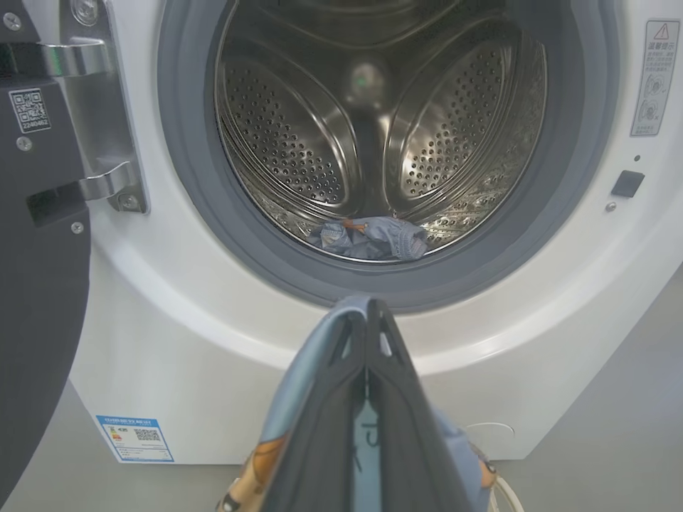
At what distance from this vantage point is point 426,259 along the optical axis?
1.308ft

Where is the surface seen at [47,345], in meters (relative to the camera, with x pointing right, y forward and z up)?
(-0.181, 0.228, -0.055)

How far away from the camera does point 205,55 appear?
0.240 meters

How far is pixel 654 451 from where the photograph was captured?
0.562 m

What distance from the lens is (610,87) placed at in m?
0.236

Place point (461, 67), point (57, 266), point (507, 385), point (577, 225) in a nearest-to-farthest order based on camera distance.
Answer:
point (57, 266)
point (577, 225)
point (507, 385)
point (461, 67)

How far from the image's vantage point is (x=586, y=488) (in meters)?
0.503

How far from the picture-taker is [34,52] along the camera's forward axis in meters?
0.184

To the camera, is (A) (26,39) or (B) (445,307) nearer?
(A) (26,39)

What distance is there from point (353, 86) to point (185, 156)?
14.73 inches

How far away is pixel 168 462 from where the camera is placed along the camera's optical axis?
449 millimetres

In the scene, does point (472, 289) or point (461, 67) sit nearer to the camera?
point (472, 289)

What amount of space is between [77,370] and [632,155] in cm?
54.0

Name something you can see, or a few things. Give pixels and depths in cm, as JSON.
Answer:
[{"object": "glossy black door", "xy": [6, 284], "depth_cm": 19.2}, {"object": "steel drum", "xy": [291, 142], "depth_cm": 61.6}, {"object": "small blue label", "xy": [134, 439], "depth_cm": 41.9}]

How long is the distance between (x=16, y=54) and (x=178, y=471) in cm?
50.1

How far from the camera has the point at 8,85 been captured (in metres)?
0.170

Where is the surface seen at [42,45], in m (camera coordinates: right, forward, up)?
(-0.156, 0.185, 0.110)
